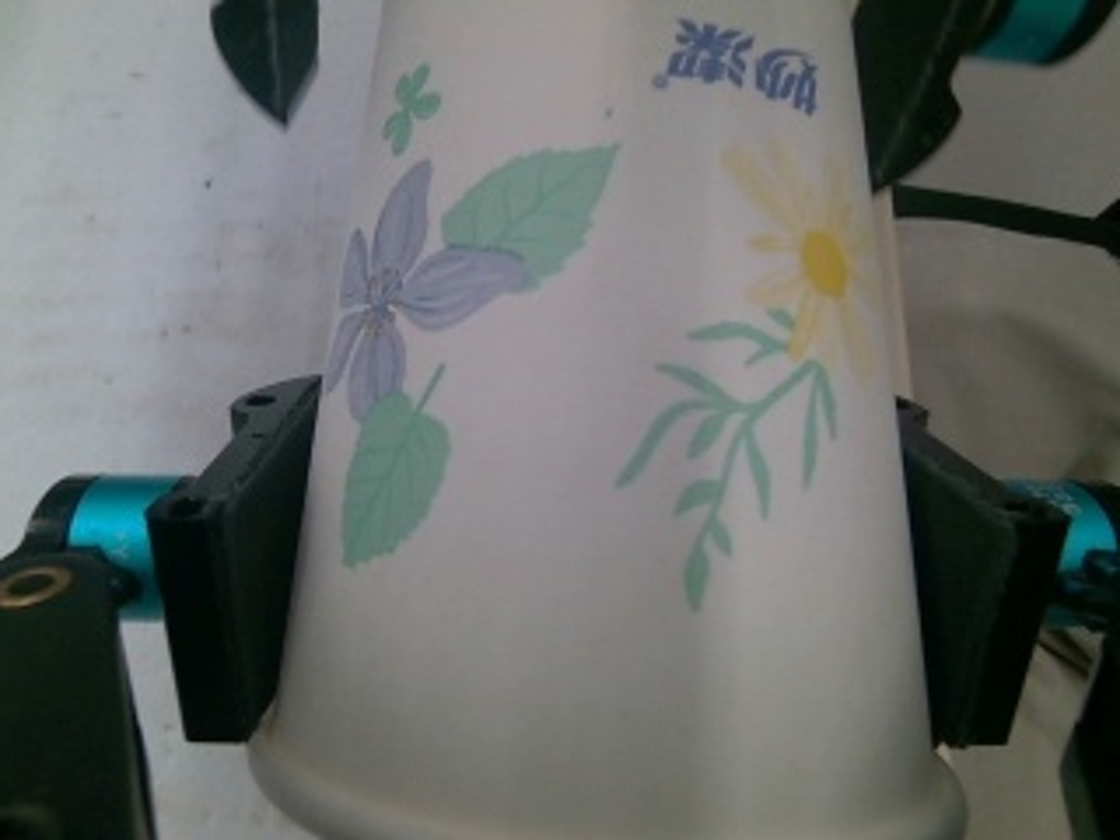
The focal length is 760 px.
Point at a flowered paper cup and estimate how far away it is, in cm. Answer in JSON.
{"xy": [600, 435], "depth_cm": 6.4}
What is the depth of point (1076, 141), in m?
0.922
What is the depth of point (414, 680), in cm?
6.4
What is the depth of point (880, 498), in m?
0.072
